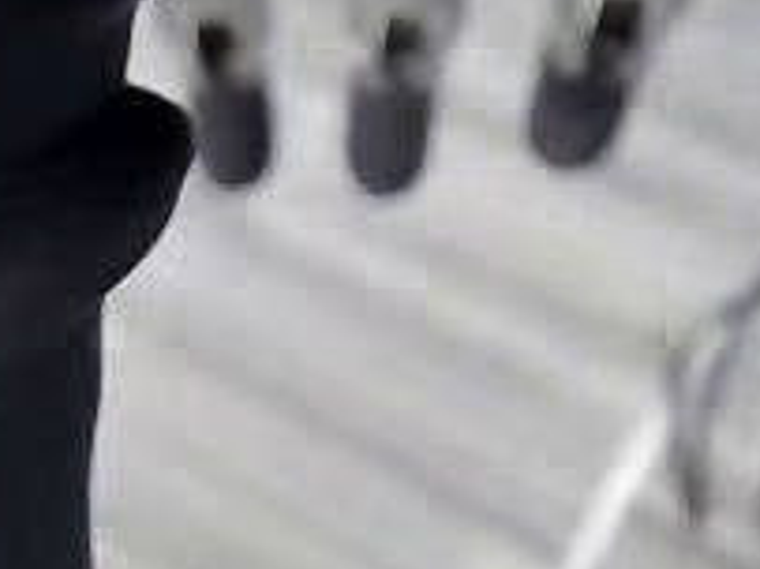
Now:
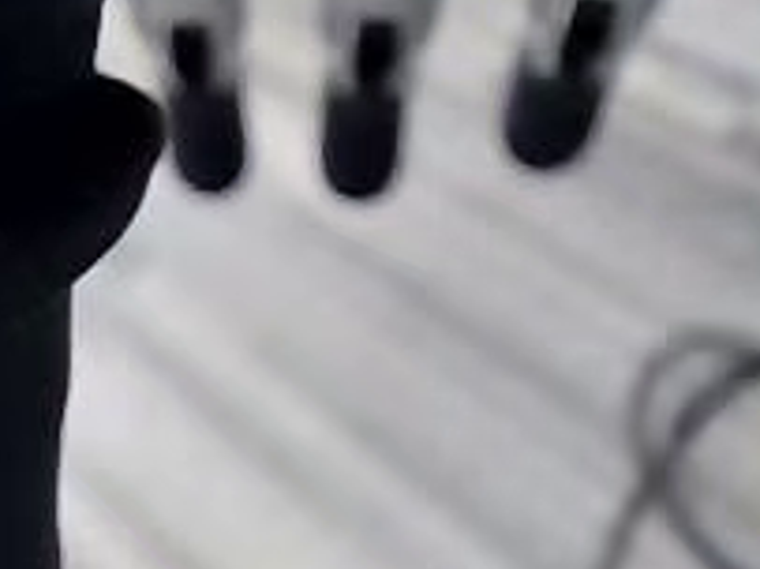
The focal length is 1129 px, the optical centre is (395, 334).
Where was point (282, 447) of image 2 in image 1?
hidden
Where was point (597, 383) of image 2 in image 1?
out of view
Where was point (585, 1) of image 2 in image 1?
on the gripper
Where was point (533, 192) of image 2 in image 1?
out of view
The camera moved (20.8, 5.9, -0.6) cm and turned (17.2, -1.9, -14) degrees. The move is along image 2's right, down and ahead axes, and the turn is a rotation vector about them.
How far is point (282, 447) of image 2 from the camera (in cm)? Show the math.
Same point in image 1: hidden, so can't triangulate
Depth by eye ≈ 61.6 cm
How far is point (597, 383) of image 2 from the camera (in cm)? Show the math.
Same point in image 1: out of view, so can't triangulate
Depth by eye ≈ 55.7 cm
